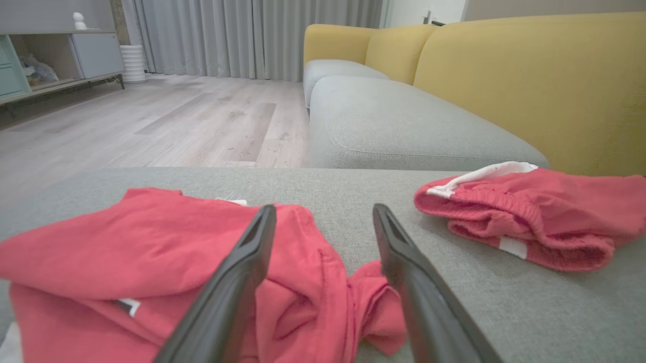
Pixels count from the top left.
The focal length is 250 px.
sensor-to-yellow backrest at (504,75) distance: 80 cm.
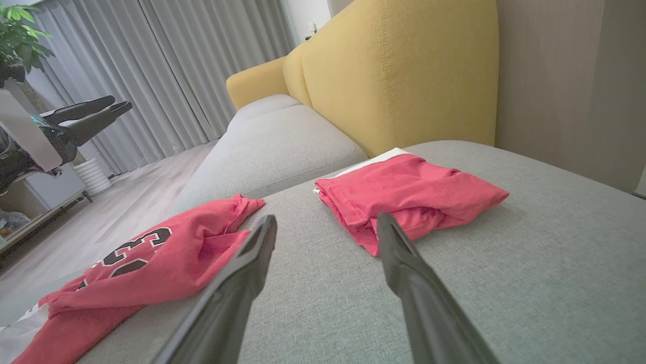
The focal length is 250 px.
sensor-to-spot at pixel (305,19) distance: 220 cm.
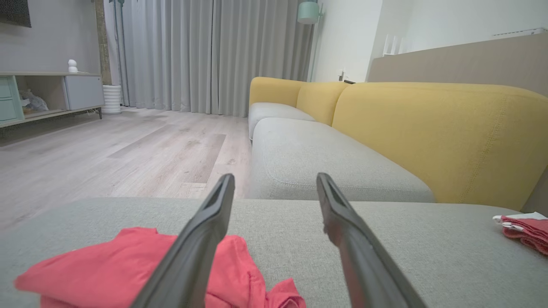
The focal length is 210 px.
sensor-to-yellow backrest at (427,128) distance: 77 cm.
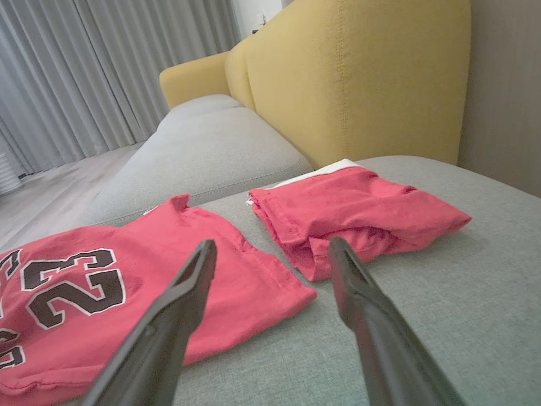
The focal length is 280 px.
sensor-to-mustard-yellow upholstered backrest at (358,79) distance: 54 cm.
